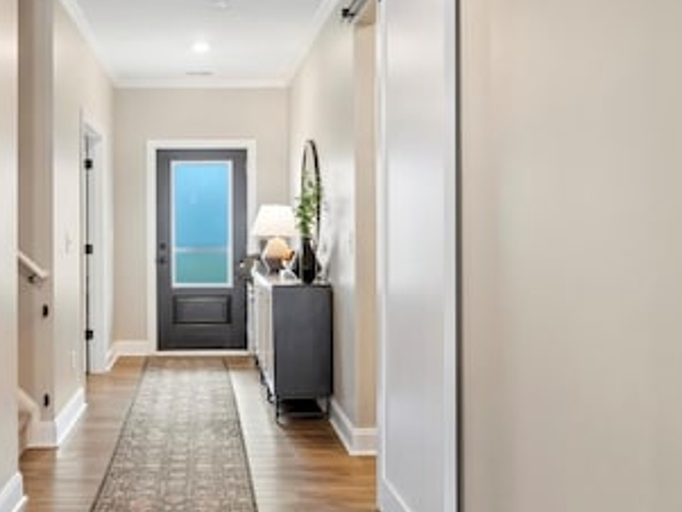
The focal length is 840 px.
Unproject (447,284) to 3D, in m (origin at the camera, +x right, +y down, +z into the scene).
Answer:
(0.32, 0.08, 2.68)

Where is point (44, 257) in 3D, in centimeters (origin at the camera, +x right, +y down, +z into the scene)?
(-164, 1, 448)

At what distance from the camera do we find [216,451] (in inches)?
178

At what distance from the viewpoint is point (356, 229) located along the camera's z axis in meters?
4.48

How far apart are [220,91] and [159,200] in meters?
1.17

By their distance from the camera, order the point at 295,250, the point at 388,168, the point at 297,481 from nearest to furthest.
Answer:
the point at 388,168 < the point at 297,481 < the point at 295,250

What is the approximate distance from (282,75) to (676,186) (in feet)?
20.7

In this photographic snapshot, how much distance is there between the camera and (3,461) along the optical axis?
3274 mm

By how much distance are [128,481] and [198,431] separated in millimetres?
1019

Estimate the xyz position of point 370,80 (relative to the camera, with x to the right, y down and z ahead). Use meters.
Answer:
(0.15, -0.94, 4.53)

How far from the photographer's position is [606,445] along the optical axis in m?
1.80

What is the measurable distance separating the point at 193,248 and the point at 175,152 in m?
0.91

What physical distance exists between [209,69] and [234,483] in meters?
4.15

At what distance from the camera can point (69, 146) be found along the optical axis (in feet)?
16.8

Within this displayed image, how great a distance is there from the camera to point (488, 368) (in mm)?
2463

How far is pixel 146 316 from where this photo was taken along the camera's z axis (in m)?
7.68

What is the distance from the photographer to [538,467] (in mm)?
2136

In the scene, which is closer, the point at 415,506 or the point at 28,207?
the point at 415,506

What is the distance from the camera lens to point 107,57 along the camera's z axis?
6.49m

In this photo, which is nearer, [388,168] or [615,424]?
[615,424]

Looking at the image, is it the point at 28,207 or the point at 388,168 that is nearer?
the point at 388,168

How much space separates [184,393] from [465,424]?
373cm

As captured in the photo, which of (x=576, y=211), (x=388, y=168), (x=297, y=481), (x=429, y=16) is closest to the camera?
(x=576, y=211)
